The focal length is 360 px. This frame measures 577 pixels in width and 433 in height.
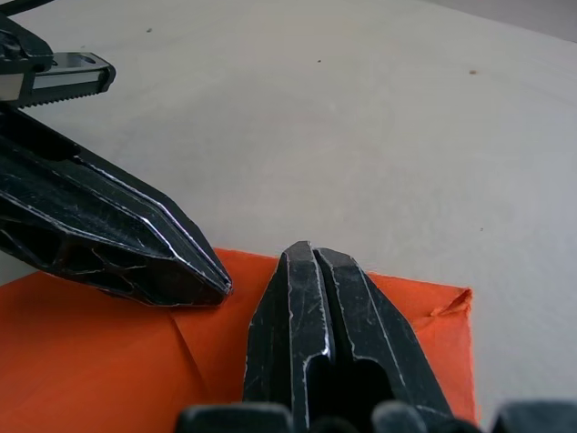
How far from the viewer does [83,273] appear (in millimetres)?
85

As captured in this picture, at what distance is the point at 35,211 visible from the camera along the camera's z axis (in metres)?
0.077

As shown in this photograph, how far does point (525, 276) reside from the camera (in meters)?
0.106

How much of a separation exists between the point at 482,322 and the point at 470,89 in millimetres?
124

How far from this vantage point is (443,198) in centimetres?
12.9

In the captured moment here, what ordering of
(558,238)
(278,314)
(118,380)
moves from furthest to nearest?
(558,238) → (118,380) → (278,314)

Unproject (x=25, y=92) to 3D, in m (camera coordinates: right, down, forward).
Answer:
(-0.074, -0.035, 0.098)

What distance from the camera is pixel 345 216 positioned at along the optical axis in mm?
125

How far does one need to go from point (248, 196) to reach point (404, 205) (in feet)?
0.188

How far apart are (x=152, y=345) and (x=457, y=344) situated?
8.0 cm

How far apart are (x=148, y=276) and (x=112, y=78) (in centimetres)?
8.2

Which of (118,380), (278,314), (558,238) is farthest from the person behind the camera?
(558,238)

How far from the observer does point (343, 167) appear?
14.1 cm

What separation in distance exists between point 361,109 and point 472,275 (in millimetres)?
92

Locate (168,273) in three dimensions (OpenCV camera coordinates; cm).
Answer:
(-3.0, 1.4, 9.0)

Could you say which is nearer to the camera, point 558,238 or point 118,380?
point 118,380

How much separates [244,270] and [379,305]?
0.162ft

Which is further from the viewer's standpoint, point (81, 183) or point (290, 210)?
point (290, 210)

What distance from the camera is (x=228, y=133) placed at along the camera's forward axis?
0.517 ft

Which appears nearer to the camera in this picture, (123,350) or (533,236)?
(123,350)

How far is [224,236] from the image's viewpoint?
0.120 metres

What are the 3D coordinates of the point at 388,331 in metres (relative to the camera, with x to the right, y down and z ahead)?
(0.018, 0.021, 0.064)

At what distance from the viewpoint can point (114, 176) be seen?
93mm
